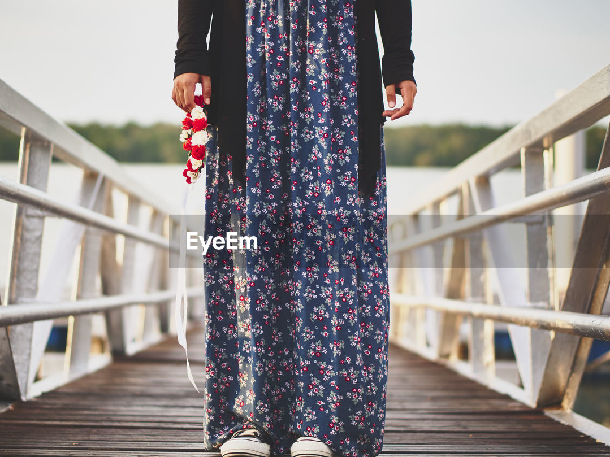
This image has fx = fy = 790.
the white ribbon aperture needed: 0.02 meters.
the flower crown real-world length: 0.19 meters.
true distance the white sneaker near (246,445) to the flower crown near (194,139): 0.63 meters.
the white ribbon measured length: 0.45 meters.
